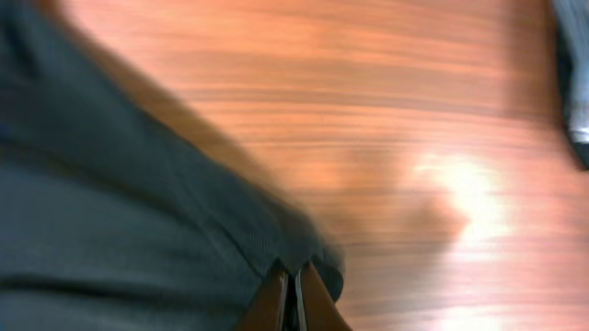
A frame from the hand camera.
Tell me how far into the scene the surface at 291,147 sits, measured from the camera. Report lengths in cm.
31.5 centimetres
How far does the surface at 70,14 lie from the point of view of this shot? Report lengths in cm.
27.7 centimetres
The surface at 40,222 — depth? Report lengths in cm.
26.3 centimetres
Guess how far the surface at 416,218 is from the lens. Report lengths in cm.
34.1 centimetres
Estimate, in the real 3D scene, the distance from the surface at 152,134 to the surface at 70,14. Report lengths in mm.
135 millimetres
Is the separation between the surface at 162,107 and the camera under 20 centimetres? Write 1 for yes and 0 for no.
0
